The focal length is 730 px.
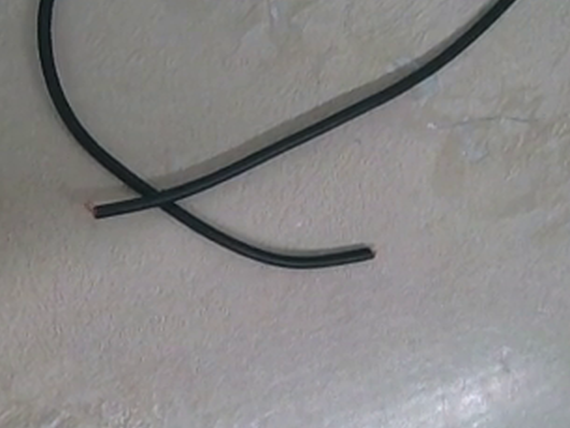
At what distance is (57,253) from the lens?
17.2cm

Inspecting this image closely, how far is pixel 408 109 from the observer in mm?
196

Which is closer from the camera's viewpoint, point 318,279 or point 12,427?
point 12,427

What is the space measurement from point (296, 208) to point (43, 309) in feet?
0.223

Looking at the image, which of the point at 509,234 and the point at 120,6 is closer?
the point at 120,6

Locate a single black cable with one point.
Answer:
(42, 17)

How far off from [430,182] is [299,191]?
36 mm

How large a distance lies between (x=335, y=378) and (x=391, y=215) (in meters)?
0.045

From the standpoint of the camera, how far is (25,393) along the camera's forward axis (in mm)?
171

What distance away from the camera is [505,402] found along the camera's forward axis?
0.683 ft

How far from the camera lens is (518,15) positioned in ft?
0.669

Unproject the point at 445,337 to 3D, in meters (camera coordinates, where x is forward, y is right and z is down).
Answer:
(0.202, 0.042, 0.033)

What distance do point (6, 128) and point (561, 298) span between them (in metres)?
0.155

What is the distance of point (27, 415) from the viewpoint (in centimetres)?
17.1

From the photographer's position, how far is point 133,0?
17.5 centimetres

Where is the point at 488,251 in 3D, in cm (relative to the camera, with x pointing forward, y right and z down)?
(20.5, 5.4, 1.0)

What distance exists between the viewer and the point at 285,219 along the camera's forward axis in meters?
0.188
